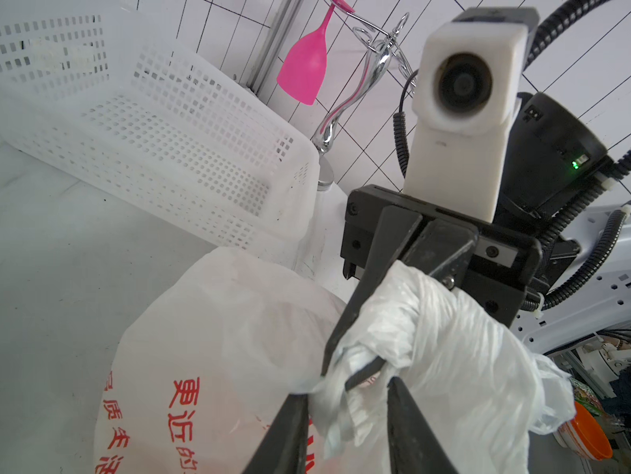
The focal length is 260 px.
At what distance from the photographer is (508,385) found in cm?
8.7

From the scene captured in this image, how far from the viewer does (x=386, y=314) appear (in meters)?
0.091

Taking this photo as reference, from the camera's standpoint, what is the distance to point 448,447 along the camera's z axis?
0.287 ft

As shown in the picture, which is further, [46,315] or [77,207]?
[77,207]

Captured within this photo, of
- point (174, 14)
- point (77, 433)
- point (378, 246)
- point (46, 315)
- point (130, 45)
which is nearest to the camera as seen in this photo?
point (378, 246)

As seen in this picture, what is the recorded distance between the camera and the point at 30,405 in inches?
8.56

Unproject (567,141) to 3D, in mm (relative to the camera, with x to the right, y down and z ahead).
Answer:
(154, -55, 149)

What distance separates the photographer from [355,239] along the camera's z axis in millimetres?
154

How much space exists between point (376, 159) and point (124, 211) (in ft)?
1.719

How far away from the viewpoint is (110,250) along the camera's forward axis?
0.333m

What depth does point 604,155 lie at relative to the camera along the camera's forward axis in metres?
0.142

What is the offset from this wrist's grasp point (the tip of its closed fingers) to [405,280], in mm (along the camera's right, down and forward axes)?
(26, -35, 4)

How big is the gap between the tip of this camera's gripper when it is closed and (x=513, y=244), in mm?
109

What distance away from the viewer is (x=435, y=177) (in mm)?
142

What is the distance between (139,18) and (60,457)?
54.4 cm

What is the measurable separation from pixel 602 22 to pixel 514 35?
25.91 inches

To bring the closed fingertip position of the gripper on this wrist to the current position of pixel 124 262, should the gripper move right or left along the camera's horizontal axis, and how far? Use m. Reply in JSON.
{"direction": "left", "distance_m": 0.231}

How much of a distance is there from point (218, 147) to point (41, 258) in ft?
1.088

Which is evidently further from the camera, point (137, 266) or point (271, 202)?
point (271, 202)

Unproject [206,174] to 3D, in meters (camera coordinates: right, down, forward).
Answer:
(-0.198, -0.108, 0.510)

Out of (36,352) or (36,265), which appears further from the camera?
(36,265)

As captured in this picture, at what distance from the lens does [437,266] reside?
4.20 inches

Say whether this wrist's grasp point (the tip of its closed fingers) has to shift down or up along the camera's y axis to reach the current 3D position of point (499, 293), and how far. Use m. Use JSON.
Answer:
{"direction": "up", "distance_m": 0.023}

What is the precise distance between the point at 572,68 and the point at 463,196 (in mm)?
630

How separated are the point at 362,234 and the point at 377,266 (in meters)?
0.043

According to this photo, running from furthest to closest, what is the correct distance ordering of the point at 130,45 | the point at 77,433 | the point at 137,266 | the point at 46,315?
the point at 130,45
the point at 137,266
the point at 46,315
the point at 77,433

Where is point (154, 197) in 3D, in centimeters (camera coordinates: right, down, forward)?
(-21.1, -4.9, 37.3)
